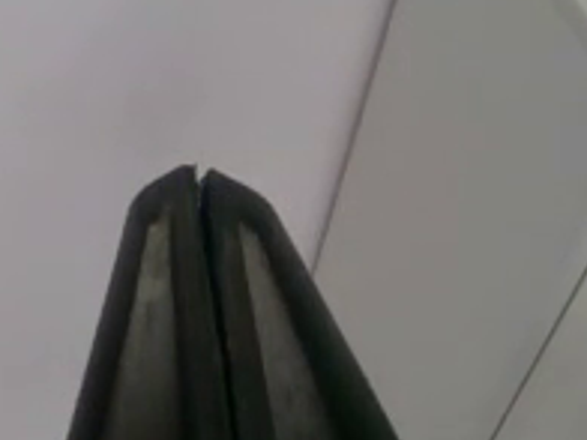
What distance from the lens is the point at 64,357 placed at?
0.900 metres

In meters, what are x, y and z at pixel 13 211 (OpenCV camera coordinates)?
(-0.232, -0.008, 0.786)

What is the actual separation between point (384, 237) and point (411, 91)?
0.343ft

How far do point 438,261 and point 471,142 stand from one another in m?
0.079

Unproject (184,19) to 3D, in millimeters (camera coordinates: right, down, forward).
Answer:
(-80, -143, 701)

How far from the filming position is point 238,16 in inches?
27.81

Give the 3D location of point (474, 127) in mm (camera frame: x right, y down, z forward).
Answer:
(96, -51, 565)

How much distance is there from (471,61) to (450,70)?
2.9 centimetres

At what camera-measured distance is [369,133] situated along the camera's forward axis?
0.748 meters

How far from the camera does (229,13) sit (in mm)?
703

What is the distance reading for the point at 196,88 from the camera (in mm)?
740

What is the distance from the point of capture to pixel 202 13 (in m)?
0.700

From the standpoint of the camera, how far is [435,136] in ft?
2.045

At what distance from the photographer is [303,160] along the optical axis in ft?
2.619

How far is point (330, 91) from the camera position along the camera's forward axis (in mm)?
762
